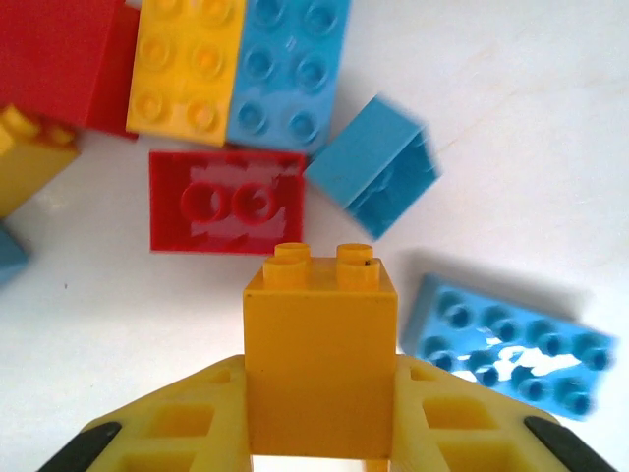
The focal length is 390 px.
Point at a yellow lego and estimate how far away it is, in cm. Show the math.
Location: (189, 38)
Edge pixels: (135, 60), (234, 73)
Apparent span = sqrt((234 - 135)^2 + (73 - 60)^2) = 100 px
Actual span: about 3.1 cm
Distance from the camera = focal length * actual span / apparent span = 390 * 3.1 / 100 = 12.1 cm
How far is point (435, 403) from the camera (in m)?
0.071
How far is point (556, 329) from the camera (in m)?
0.126
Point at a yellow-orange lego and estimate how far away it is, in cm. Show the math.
Location: (319, 315)
Edge pixels: (245, 349), (394, 352)
Apparent span = sqrt((394 - 245)^2 + (352 - 349)^2) = 149 px
Actual span: about 3.0 cm
Distance from the camera = focal length * actual span / apparent span = 390 * 3.0 / 149 = 7.9 cm
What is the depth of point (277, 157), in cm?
11.9
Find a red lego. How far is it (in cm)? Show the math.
Location: (232, 202)
Edge pixels: (150, 201), (303, 201)
Apparent span = 303 - 150 = 153 px
Actual span: about 4.7 cm
Distance from the camera = focal length * actual span / apparent span = 390 * 4.7 / 153 = 12.0 cm
